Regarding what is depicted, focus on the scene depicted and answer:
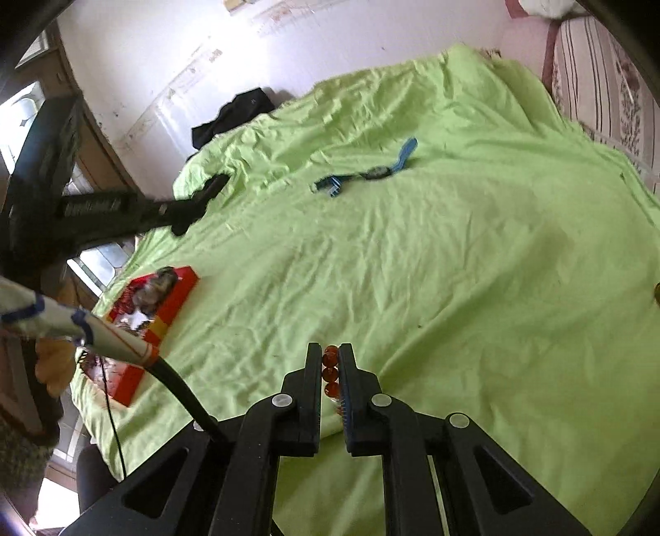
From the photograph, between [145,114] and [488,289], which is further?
[145,114]

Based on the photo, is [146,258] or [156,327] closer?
[156,327]

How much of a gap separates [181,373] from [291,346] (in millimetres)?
151

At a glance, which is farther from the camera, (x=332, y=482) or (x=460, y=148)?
(x=460, y=148)

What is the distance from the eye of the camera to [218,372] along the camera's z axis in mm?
241

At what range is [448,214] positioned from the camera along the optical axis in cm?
26.8

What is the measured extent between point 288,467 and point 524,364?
0.181 metres

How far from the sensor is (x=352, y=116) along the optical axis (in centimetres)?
46.1

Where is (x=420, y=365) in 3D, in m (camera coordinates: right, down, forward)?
(0.069, 0.059, 0.168)

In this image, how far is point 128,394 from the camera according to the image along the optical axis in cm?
25.0

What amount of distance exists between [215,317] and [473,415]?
11.96 inches

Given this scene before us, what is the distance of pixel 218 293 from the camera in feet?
1.139

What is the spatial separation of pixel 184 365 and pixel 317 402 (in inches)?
10.29

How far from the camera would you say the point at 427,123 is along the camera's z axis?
0.402 meters

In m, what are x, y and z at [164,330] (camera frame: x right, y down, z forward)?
(-0.251, 0.073, 0.333)

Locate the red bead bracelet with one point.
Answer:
[330,373]

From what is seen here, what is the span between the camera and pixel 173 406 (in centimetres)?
22.2

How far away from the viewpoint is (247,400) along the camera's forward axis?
20.2 cm
